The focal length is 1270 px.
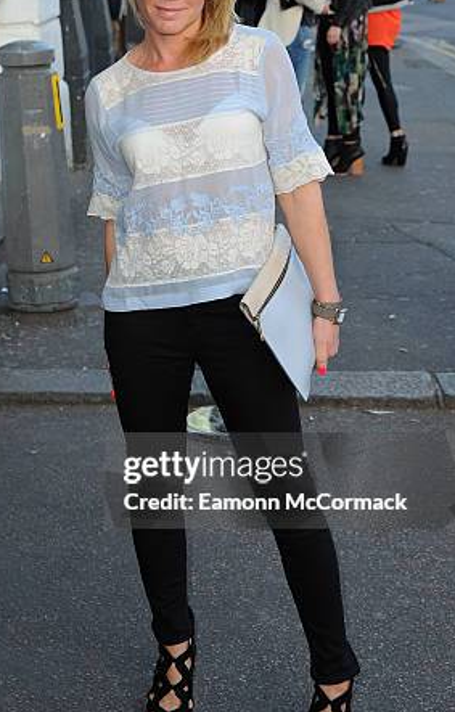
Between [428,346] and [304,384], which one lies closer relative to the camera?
[304,384]

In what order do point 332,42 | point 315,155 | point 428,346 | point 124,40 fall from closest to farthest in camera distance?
point 315,155 < point 428,346 < point 332,42 < point 124,40

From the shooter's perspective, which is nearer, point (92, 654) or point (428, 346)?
point (92, 654)

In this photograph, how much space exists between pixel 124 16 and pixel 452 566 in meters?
12.6

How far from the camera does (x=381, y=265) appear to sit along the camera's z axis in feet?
23.0

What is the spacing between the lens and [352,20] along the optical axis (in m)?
8.84

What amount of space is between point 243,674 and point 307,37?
262 inches

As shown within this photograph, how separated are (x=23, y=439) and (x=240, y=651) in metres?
1.65

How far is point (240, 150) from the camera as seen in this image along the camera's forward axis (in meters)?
2.55

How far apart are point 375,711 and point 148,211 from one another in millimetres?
1328

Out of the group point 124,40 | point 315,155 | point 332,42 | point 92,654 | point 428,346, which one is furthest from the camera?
point 124,40

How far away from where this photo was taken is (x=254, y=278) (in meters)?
2.61

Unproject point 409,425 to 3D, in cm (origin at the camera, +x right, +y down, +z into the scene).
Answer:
(69, 26, 484)

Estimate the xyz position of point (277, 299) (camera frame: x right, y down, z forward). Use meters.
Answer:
(0.10, -0.11, 2.60)

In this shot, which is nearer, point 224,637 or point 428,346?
point 224,637

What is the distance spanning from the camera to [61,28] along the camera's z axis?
9.78 meters

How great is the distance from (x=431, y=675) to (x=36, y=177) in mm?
3425

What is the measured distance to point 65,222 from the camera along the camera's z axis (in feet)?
19.6

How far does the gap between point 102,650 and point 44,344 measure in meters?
2.43

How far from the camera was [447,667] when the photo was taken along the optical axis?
3.23 meters

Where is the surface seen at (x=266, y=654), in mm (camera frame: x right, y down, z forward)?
(99, 766, 3289)

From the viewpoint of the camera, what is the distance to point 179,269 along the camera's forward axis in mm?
2615

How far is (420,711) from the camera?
305 cm
